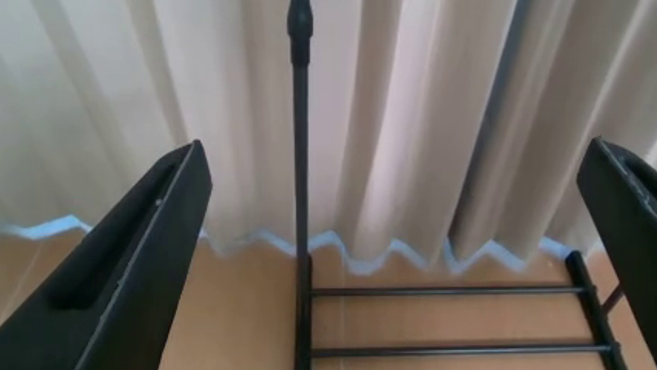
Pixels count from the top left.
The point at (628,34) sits 34 inches from the camera.
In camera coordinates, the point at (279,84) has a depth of 41 inches.
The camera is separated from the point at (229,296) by 53 inches.
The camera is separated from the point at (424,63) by 39 inches.
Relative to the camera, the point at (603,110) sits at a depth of 43 inches.
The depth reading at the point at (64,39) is 39 inches.
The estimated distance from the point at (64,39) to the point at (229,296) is 28 inches.
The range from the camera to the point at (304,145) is 33 inches.
